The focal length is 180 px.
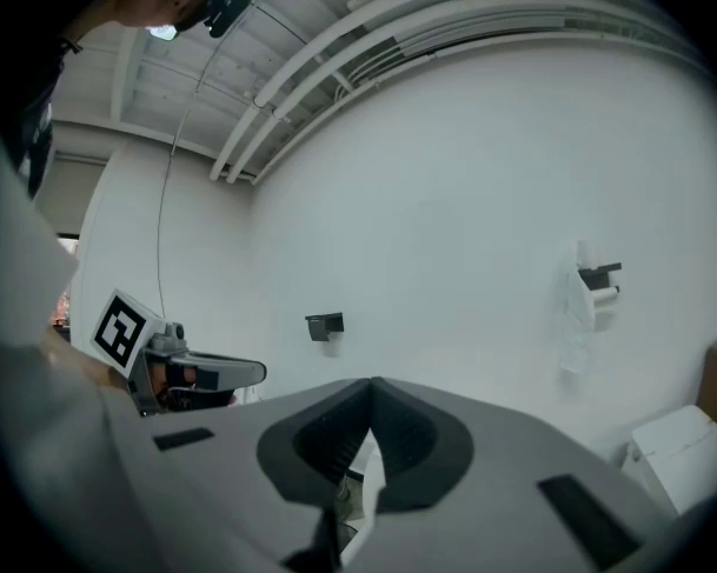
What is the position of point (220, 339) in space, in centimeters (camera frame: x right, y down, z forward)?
(-121.8, 45.8, 132.2)

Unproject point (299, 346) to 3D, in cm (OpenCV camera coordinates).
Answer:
(-38.8, 39.2, 110.6)

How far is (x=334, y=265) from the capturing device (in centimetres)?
95.1

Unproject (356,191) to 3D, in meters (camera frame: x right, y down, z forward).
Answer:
(-0.016, -0.515, 0.895)

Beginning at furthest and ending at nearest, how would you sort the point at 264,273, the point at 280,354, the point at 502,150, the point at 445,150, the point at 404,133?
1. the point at 264,273
2. the point at 280,354
3. the point at 404,133
4. the point at 445,150
5. the point at 502,150

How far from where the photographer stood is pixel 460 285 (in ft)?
1.94

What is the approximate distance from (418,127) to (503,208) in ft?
1.97

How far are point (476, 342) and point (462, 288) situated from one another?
0.672 feet

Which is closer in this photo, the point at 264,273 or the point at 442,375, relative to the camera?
the point at 442,375

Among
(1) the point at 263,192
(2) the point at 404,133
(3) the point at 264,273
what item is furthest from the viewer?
(1) the point at 263,192

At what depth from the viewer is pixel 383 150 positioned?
0.81 m

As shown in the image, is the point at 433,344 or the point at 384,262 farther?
the point at 384,262

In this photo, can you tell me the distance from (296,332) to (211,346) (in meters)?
0.89

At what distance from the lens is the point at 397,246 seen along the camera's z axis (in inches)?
29.36

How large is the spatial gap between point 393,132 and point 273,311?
1427mm

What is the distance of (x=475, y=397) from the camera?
524mm

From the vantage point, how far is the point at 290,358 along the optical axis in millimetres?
1168

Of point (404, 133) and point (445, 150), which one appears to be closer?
point (445, 150)

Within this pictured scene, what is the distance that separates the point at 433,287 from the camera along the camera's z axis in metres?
0.65

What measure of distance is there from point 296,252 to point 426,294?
895 mm

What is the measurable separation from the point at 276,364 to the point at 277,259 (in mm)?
824

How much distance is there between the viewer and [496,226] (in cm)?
51.9

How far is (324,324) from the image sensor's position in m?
0.84
